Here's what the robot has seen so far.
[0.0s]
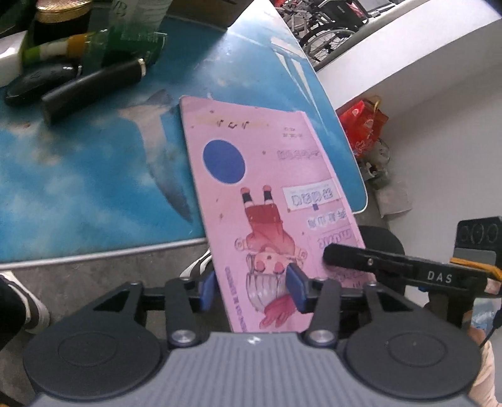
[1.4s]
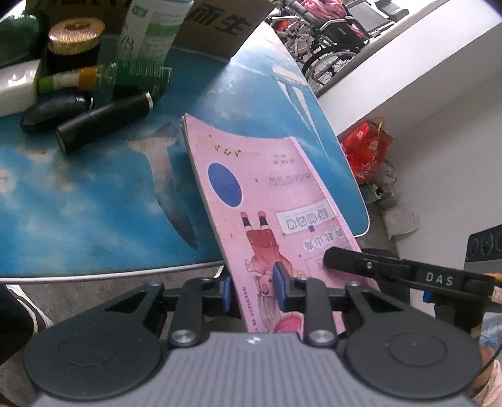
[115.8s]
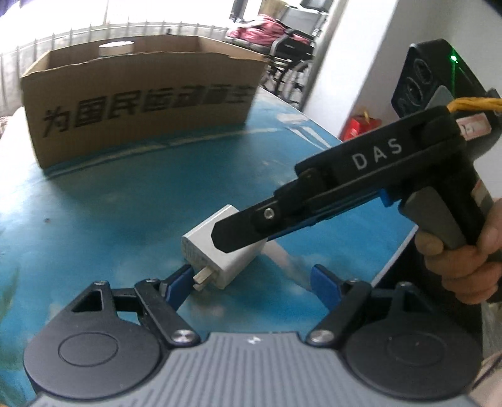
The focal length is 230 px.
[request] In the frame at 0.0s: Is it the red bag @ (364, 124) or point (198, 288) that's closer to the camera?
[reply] Point (198, 288).
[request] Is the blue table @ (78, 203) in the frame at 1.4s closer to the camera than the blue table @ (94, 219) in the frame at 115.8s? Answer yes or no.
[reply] Yes.
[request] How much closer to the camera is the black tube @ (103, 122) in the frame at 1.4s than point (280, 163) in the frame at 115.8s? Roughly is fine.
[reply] 16 centimeters.
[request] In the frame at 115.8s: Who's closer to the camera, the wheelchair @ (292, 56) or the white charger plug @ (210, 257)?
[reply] The white charger plug.
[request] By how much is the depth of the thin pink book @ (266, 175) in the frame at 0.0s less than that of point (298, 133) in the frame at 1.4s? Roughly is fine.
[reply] 11 centimeters.
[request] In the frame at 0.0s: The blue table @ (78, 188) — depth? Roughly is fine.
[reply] 11 centimeters.
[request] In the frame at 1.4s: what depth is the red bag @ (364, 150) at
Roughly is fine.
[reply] 107 centimeters.
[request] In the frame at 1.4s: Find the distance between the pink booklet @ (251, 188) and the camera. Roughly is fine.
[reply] 20 centimeters.
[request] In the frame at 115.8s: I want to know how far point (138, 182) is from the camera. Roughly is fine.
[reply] 22 centimeters.
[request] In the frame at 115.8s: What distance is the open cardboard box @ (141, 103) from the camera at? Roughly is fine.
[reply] 22 centimeters.
